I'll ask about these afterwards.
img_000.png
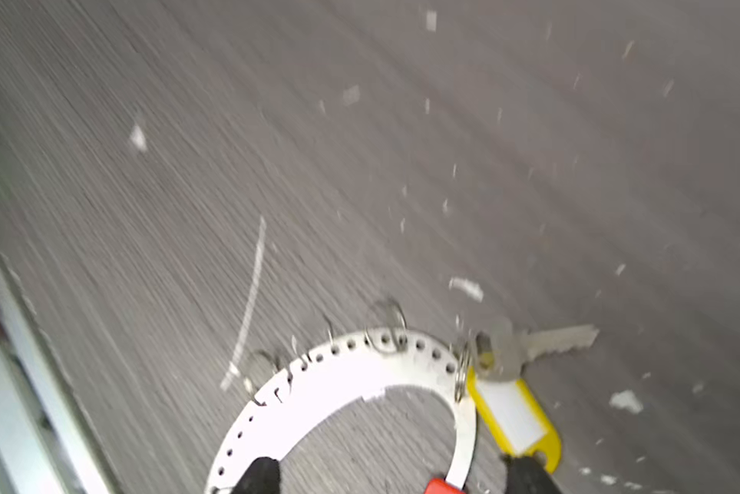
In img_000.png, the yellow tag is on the right.
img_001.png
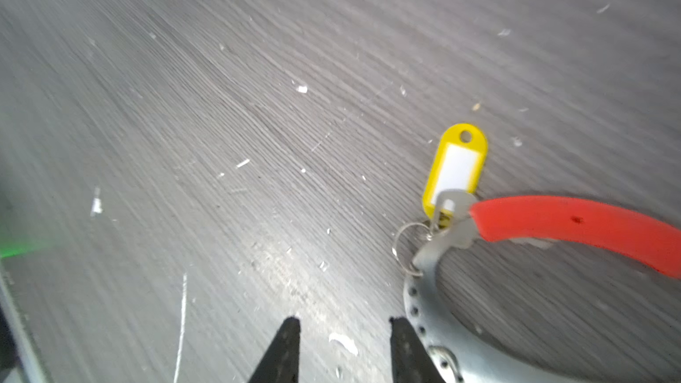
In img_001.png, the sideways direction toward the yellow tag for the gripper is right.
